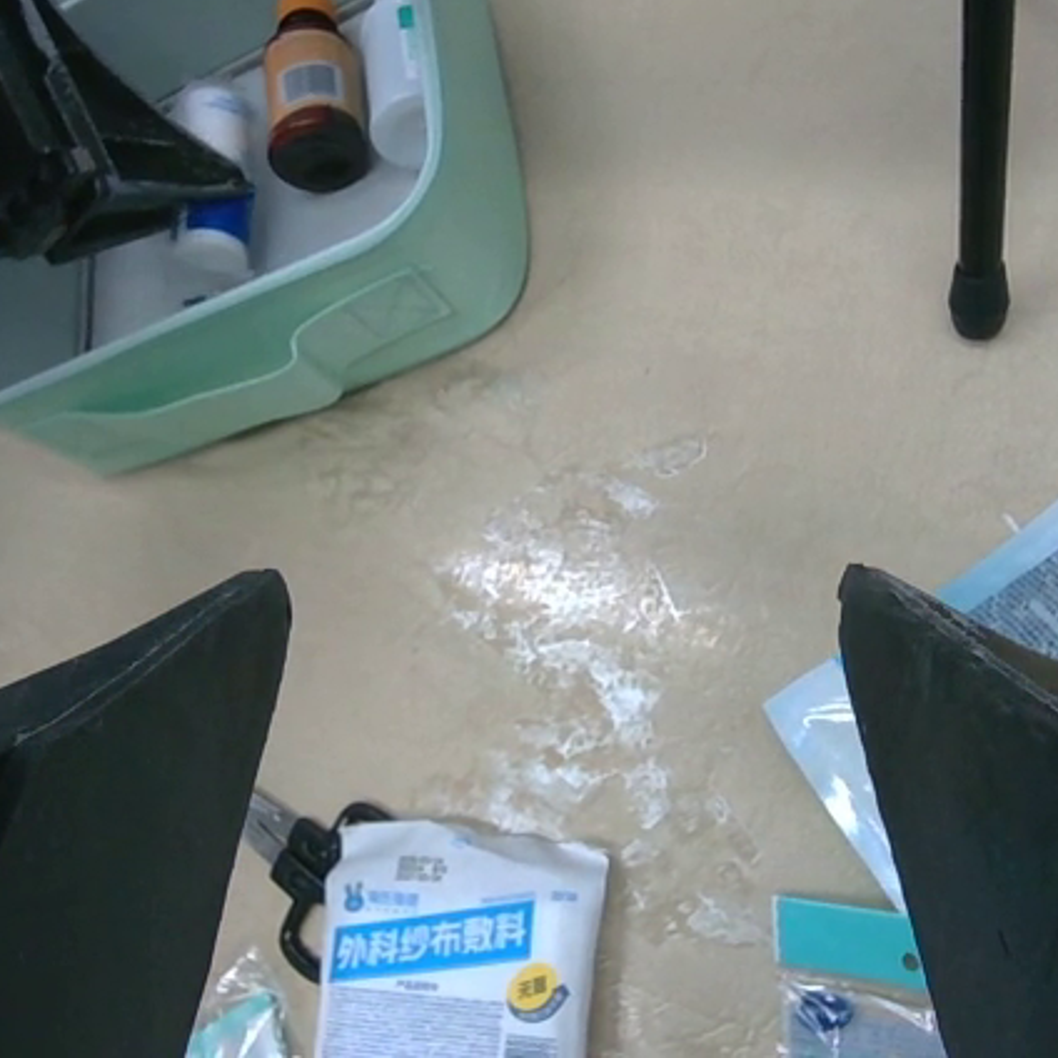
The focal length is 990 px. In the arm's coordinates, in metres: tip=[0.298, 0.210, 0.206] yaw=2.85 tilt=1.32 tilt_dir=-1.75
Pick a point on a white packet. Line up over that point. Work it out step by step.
White packet: at (460, 931)
Where the gripper would land: (798, 753)
Gap right in the image ≈ -0.112 m
Gap up in the image ≈ -0.050 m
Image right, in the arm's axes = (cos(yaw), sin(yaw)) = (cos(2.85), sin(2.85)) = (-0.958, 0.287)
Image up, in the arm's axes = (-sin(yaw), cos(yaw)) = (-0.287, -0.958)
Move = gap right * image right + gap up * image up = -0.112 * (-0.958, 0.287) + (-0.050) * (-0.287, -0.958) = (0.122, 0.016) m
Goal = tip + move = (0.298, 0.210) + (0.122, 0.016) = (0.420, 0.226) m
Distance to move = sqrt(0.122^2 + 0.016^2) = 0.123 m
Lined up already (within 0.02 m)? 0.123 >= 0.02, so no
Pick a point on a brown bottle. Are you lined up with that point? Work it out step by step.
Brown bottle: at (310, 66)
Where the gripper would land: (798, 753)
Gap right in the image ≈ -0.175 m
Gap up in the image ≈ 0.298 m
Image right, in the arm's axes = (cos(yaw), sin(yaw)) = (cos(2.85), sin(2.85)) = (-0.958, 0.287)
Image up, in the arm's axes = (-sin(yaw), cos(yaw)) = (-0.287, -0.958)
Move = gap right * image right + gap up * image up = -0.175 * (-0.958, 0.287) + 0.298 * (-0.287, -0.958) = (0.082, -0.336) m
Goal = tip + move = (0.298, 0.210) + (0.082, -0.336) = (0.380, -0.126) m
Distance to move = sqrt(0.082^2 + (-0.336)^2) = 0.346 m
Lined up (within 0.02 m)? 0.346 >= 0.02, so no
